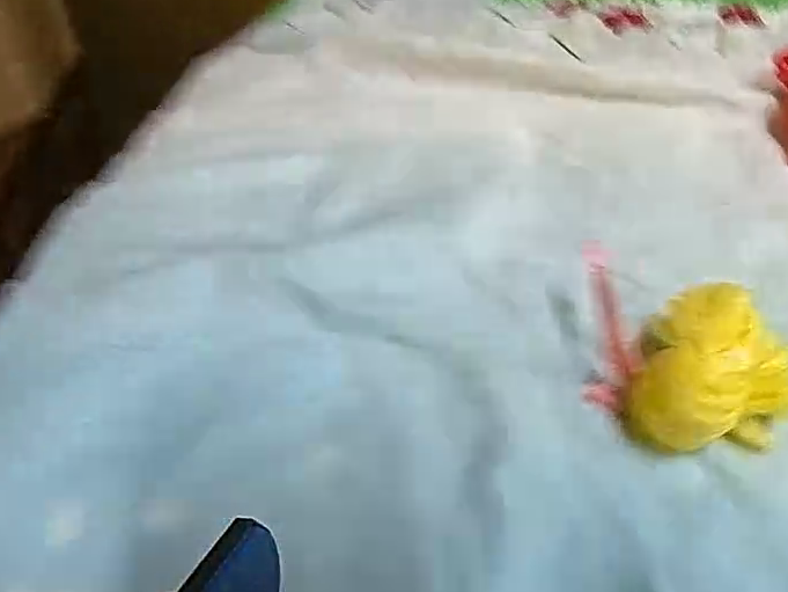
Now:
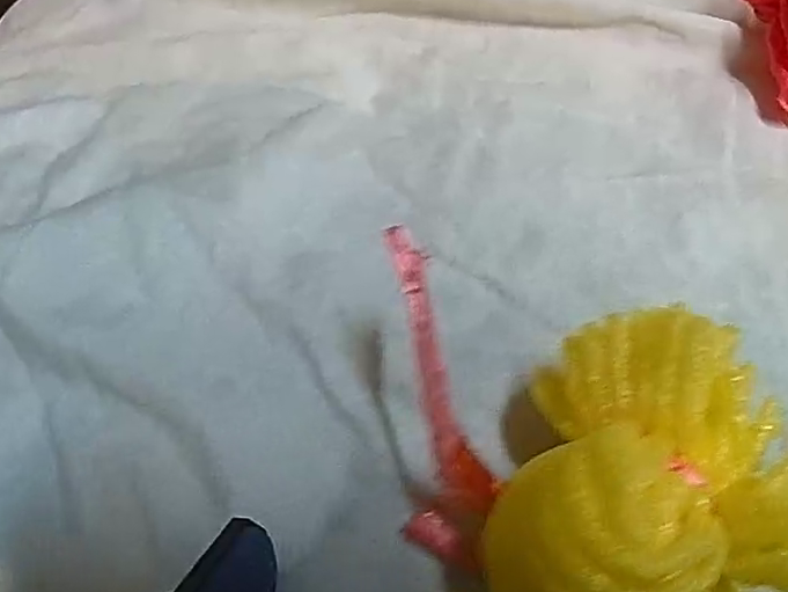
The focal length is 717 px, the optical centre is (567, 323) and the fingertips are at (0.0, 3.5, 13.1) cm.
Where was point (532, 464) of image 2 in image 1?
[653, 360]
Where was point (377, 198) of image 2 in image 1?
[548, 224]
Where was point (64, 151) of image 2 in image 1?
[311, 190]
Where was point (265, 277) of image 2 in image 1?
[488, 273]
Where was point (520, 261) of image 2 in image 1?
[640, 263]
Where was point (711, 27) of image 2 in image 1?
[757, 99]
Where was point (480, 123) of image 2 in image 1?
[609, 174]
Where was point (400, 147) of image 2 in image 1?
[559, 191]
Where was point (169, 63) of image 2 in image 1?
[377, 126]
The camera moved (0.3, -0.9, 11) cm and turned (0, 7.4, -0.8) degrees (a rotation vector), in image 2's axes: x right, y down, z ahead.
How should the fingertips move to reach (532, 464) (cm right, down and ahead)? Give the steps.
Same point in image 1: (653, 360)
Lens distortion: small
With the camera's turn undone = (653, 360) rotated by (0, -7.4, 0.8) degrees = (559, 360)
Parallax in y = 360 − 464 = -104 px
Pixels from centre = 360 − 323 = 37 px
Depth = (focal length × move down − pixels from centre × move ahead) / parallax = (717 × (-0.9) − 37 × 11) / (-104) = (-645.3 − 407) / (-104) = -1052.3 / (-104) = 10.1 cm
Right of the camera = (x − centre x) × depth / focal length = (532 − 567) × 10.1 / 717 = -0.5 cm
Down from the camera = (y − centre y) × depth / focal length = (464 − 323) × 10.1 / 717 = 2.0 cm
Offset = (right, down, depth) − fingertips = (-0.5, 2.0, 10.1) − (0.0, 3.5, 13.1) = (-0.5, -1.5, -3.0) cm
Would closing now pinch that exact spot? no
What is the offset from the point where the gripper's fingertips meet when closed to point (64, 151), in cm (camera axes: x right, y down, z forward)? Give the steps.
Same point in image 1: (311, 190)
Lens distortion: too large to triangulate
Depth by eye ≈ 17.2 cm
Right of the camera ≈ -15.2 cm
Down from the camera ≈ -5.2 cm
Offset = (right, down, depth) − fingertips = (-15.2, -5.2, 17.2) − (0.0, 3.5, 13.1) = (-15.2, -8.7, 4.1) cm
Would closing now pinch that exact spot? no
